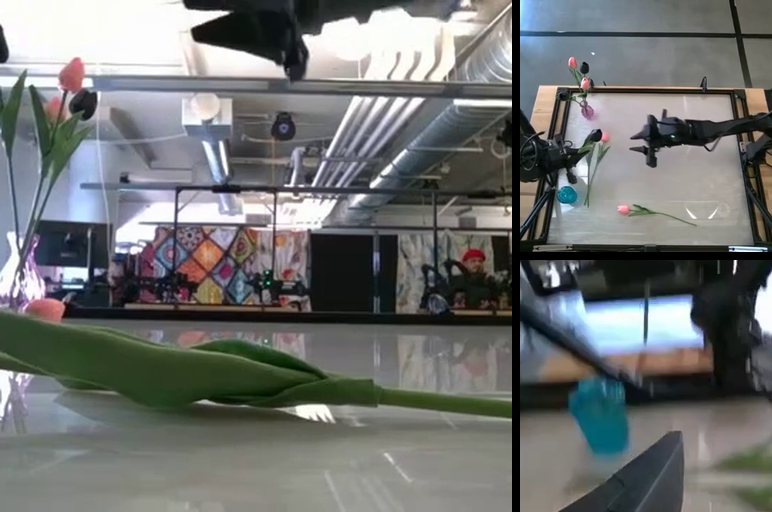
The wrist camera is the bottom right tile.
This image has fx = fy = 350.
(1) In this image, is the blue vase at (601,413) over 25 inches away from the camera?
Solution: nope
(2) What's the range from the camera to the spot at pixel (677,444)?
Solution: 9 centimetres
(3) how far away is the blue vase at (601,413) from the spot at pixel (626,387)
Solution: 10 centimetres
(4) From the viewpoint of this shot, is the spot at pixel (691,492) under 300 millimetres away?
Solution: nope
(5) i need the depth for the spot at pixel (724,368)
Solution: 50 centimetres
